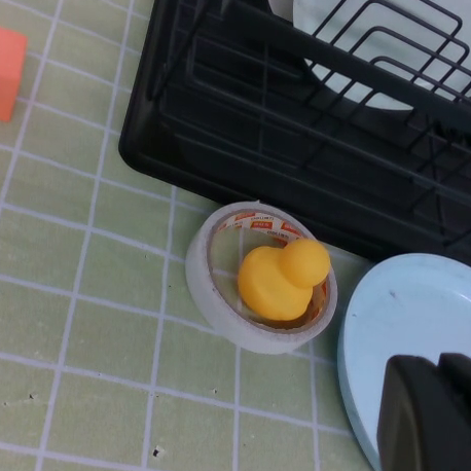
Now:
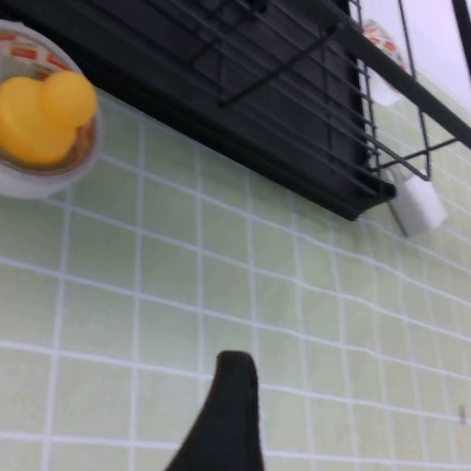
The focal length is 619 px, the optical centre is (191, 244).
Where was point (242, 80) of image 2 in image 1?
[461, 216]
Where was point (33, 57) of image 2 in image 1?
[269, 227]
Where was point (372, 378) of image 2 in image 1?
out of view
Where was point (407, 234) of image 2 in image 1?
out of view
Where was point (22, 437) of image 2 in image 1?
out of view
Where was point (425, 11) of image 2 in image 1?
out of view
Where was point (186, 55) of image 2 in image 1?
[402, 201]
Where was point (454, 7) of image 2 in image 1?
out of view
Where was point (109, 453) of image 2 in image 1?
out of view
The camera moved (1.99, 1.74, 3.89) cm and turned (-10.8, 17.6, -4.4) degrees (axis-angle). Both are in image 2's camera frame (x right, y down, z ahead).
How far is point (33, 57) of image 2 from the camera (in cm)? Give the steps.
Same point in image 1: (269, 227)
Lens distortion: small
With the camera's turn undone = (269, 227) rotated by (10.8, -17.6, 4.4) degrees = (82, 106)
Shift in x = 82 − 33 = 49 px
Pixels from centre = 82 − 191 = -109 px
Depth = (focal length × move right − pixels from centre × move ahead) ÷ shift = (619 × 1.99 − (-109) × 3.89) ÷ 49 = (1231.81 − (-424.01)) ÷ 49 = 1655.82 ÷ 49 = 33.8 cm
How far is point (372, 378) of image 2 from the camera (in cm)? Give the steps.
Same point in image 1: out of view, so can't triangulate
Depth ≈ 46.1 cm
